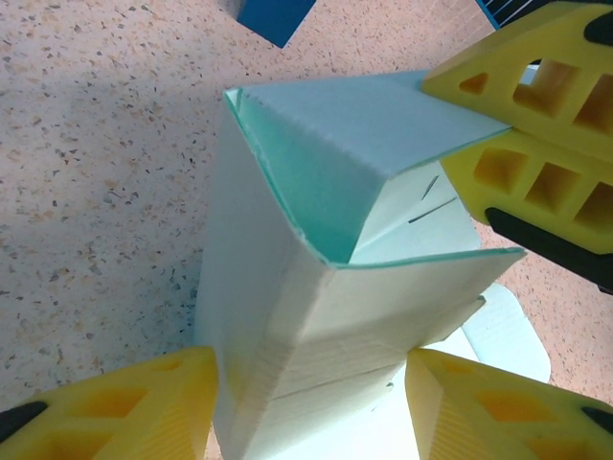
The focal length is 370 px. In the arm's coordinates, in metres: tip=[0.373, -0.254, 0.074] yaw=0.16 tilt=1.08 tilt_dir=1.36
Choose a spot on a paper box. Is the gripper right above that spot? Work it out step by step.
Paper box: at (362, 289)
Spot straight below the gripper: (311, 366)
Gap right in the image ≈ -0.015 m (measured in the arm's xy plane; from this camera angle, the point appears right of the landing spot)
Gap up in the image ≈ 0.006 m
Image right, in the arm's axes = (cos(yaw), sin(yaw)) = (cos(0.16), sin(0.16)) = (0.987, 0.159)
Image up, in the arm's axes = (-sin(yaw), cos(yaw)) = (-0.159, 0.987)
Move = gap right × image right + gap up × image up = -0.015 × (0.987, 0.159) + 0.006 × (-0.159, 0.987) = (-0.016, 0.004) m
Target = tip + move = (0.373, -0.254) + (-0.016, 0.004) = (0.357, -0.250) m
Length of the move = √((-0.016)² + 0.004²) = 0.016 m
Lined up (within 0.02 m)? 0.016 < 0.02, so yes
